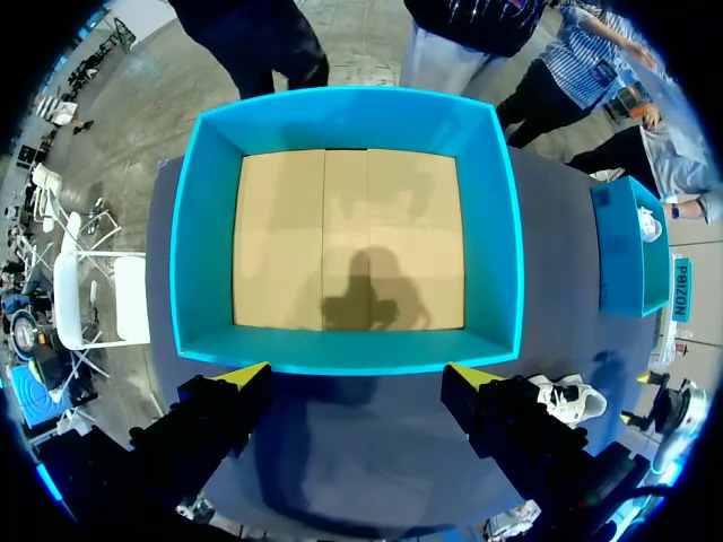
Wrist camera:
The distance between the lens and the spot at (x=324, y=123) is 269 mm.
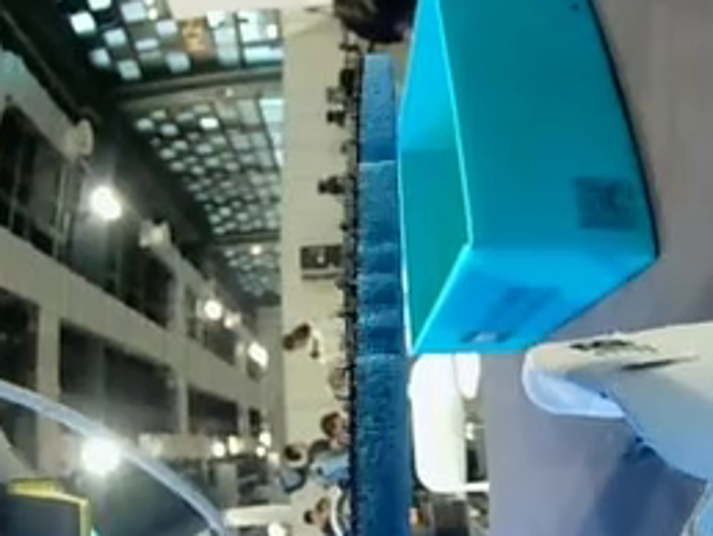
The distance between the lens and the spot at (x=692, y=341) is 126 mm.
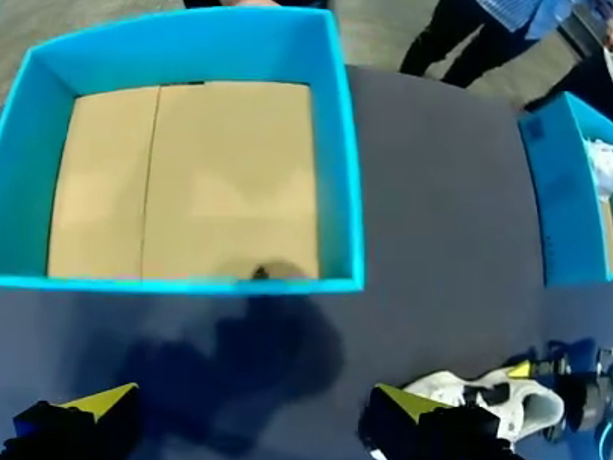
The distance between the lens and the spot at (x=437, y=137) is 451 mm.
